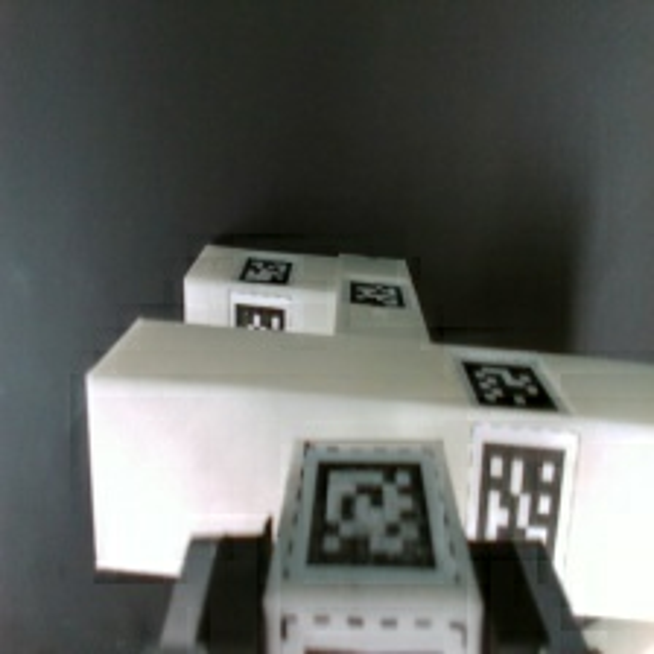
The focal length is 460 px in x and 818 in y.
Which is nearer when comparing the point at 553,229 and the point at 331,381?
the point at 331,381

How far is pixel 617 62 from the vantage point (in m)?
0.194

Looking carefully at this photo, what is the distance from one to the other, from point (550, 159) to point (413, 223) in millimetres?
60

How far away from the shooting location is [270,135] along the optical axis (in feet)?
0.664

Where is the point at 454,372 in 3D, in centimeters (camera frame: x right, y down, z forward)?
(3.4, 0.8, 12.7)

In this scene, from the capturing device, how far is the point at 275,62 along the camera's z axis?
0.650 feet

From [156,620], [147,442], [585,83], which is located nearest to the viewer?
[147,442]

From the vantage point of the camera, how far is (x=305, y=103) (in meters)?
0.200

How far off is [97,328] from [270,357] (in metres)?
0.131

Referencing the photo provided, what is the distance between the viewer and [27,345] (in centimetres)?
22.0

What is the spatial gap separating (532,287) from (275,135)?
0.121 meters

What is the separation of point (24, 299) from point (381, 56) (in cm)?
17.6

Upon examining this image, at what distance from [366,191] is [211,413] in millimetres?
111

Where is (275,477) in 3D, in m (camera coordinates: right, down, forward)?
(-0.014, 0.022, 0.116)

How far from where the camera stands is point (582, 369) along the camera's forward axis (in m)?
0.134

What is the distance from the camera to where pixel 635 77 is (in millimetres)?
194

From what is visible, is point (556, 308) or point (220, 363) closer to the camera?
point (220, 363)

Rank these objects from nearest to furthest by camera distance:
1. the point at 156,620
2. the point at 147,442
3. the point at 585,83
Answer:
the point at 147,442
the point at 585,83
the point at 156,620

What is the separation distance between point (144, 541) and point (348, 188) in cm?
12.1

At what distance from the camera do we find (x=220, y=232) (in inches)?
8.24

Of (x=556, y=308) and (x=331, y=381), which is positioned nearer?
(x=331, y=381)

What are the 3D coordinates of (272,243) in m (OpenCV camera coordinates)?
(-0.027, -0.020, 0.209)

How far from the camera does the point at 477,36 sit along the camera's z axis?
194 mm
